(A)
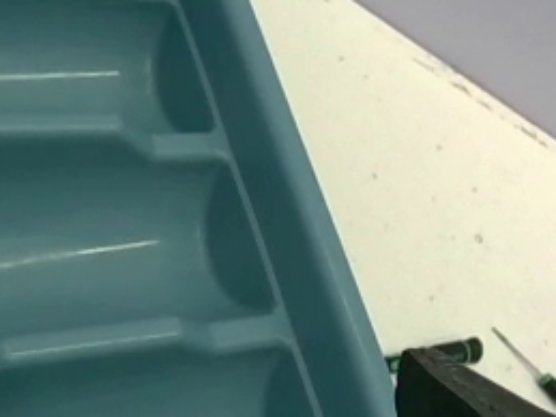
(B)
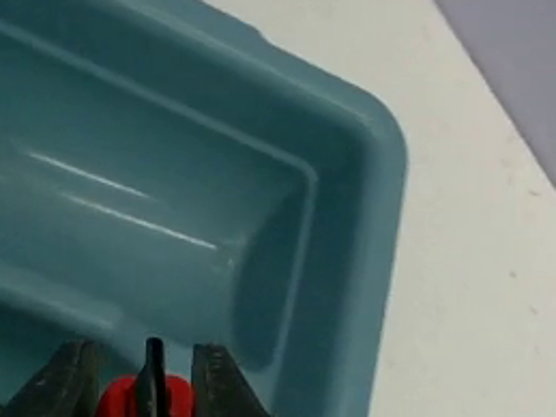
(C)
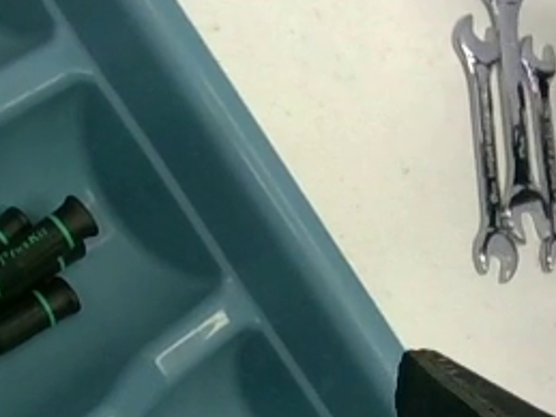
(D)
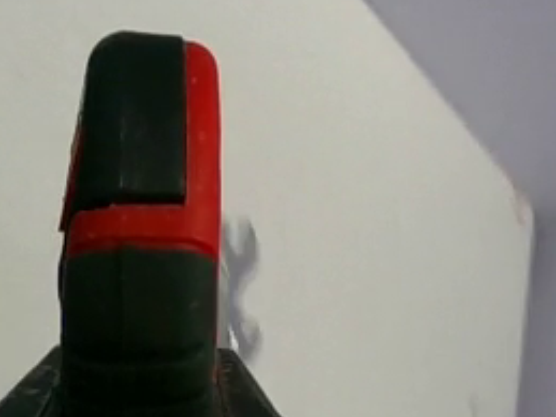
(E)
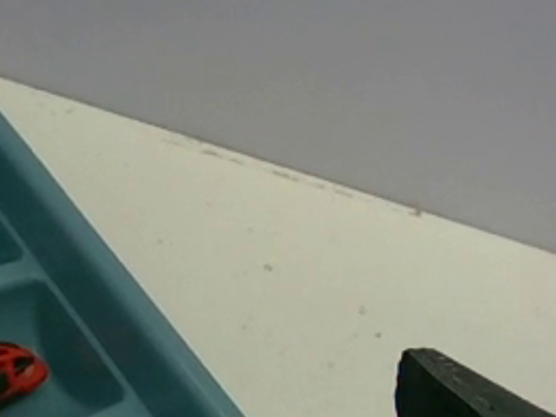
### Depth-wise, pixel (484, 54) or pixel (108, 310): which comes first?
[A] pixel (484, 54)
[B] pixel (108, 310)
[B] pixel (108, 310)

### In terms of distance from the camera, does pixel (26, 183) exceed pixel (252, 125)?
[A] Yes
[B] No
[B] No

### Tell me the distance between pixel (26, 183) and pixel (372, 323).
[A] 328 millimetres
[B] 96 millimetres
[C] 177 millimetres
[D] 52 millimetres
[A] 328 millimetres

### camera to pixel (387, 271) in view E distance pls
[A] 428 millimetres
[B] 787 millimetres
[B] 787 millimetres

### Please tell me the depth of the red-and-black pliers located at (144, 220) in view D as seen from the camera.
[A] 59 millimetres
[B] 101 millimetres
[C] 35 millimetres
[B] 101 millimetres

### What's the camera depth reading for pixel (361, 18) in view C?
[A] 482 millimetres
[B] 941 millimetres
[A] 482 millimetres

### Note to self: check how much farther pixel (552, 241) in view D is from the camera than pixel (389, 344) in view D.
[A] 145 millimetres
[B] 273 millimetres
[A] 145 millimetres

